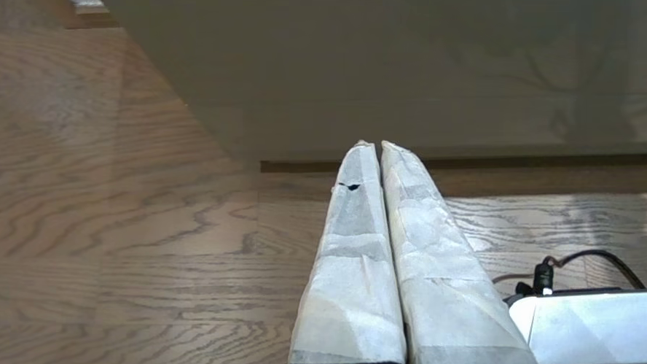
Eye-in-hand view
Q1. How far is point 26,195 beyond point 141,31 as seen from the camera? I need it in metres.
A1. 0.524 metres.

Q2. Quick one: depth of point 506,216? I need it in metres.
A2. 0.902 metres.

Q3. Does point 288,200 appear closer to the camera than point 640,22 in this picture? (Y/N)
A3. N.

Q4. What distance is point 275,119 from the camera at? I need it in metres.
A4. 0.673 metres.

Q5. What's the distance to point 591,281 from the camera position? I need it in metres.
A5. 0.859 metres.

